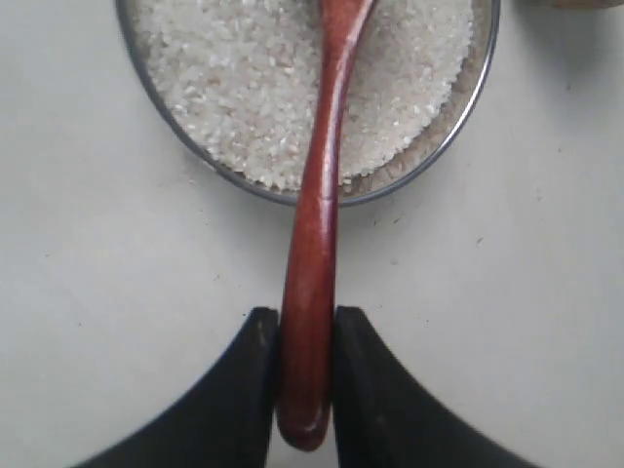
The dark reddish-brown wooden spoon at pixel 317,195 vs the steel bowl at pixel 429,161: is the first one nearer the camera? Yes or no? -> yes
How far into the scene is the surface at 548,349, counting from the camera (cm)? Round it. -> 36 cm
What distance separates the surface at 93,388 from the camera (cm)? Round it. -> 22 cm
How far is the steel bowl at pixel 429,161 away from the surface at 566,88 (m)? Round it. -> 0.17 m
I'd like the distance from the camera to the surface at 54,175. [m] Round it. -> 0.19 m
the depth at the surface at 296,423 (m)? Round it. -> 0.11 m
